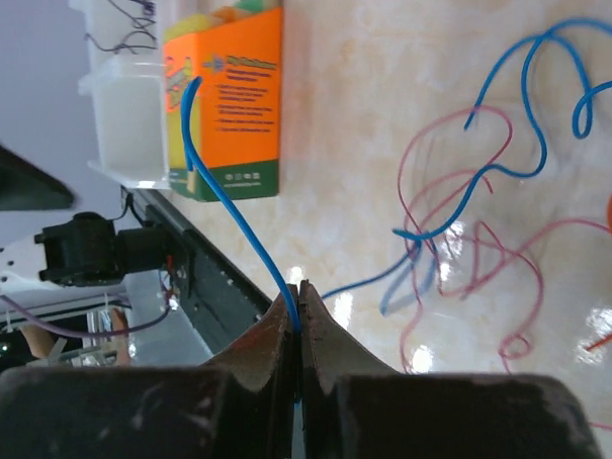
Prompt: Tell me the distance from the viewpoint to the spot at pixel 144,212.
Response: Roughly 67.3 cm

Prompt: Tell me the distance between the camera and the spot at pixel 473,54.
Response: Roughly 17.6 cm

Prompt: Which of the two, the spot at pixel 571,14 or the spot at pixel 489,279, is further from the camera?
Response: The spot at pixel 489,279

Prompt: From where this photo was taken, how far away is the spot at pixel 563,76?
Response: Roughly 14.8 cm

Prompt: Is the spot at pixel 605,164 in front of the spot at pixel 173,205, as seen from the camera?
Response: Yes

